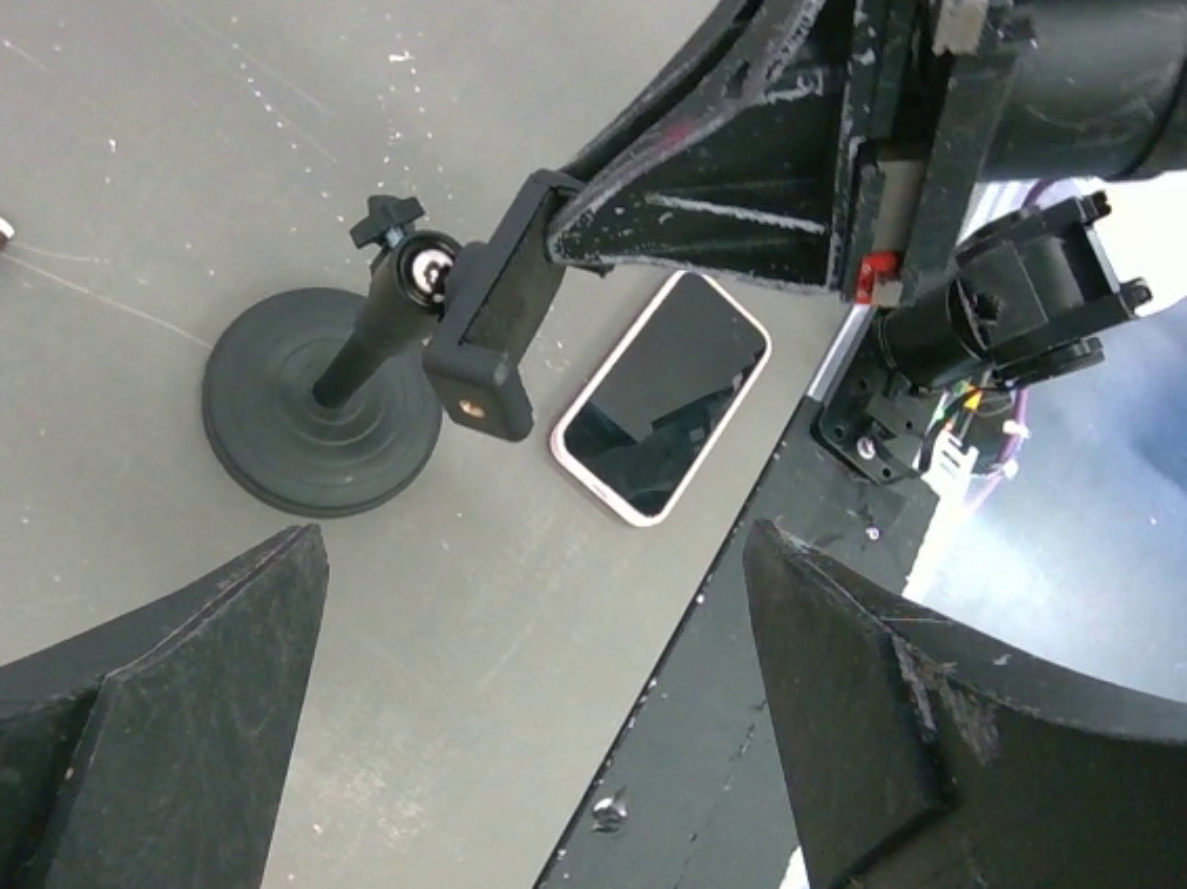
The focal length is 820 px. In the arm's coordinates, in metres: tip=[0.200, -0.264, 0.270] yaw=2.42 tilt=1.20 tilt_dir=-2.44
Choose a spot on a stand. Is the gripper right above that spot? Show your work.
Stand: at (319, 426)
Spot straight below the gripper: (349, 634)
Offset right in the picture ~ -0.022 m
Offset up in the picture ~ 0.092 m
Picture right, in the arm's axes = (cos(yaw), sin(yaw)) = (cos(2.42), sin(2.42)) = (-0.751, 0.661)
Picture up, in the arm's axes = (-sin(yaw), cos(yaw)) = (-0.661, -0.751)
Move = offset right * picture right + offset up * picture up = -0.022 * (-0.751, 0.661) + 0.092 * (-0.661, -0.751) = (-0.044, -0.084) m
Target = tip + move = (0.200, -0.264) + (-0.044, -0.084) = (0.156, -0.348) m
Length of the move = sqrt((-0.044)**2 + (-0.084)**2) = 0.095 m
Lined up (within 0.02 m)? 0.095 >= 0.02, so no
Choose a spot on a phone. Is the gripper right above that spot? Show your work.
Phone: at (663, 395)
Spot straight below the gripper: (349, 634)
Offset right in the picture ~ 0.162 m
Offset up in the picture ~ 0.133 m
Picture right, in the arm's axes = (cos(yaw), sin(yaw)) = (cos(2.42), sin(2.42)) = (-0.751, 0.661)
Picture up, in the arm's axes = (-sin(yaw), cos(yaw)) = (-0.661, -0.751)
Move = offset right * picture right + offset up * picture up = 0.162 * (-0.751, 0.661) + 0.133 * (-0.661, -0.751) = (-0.210, 0.007) m
Target = tip + move = (0.200, -0.264) + (-0.210, 0.007) = (-0.010, -0.257) m
Length of the move = sqrt((-0.210)**2 + 0.007**2) = 0.210 m
Lined up (within 0.02 m)? 0.210 >= 0.02, so no
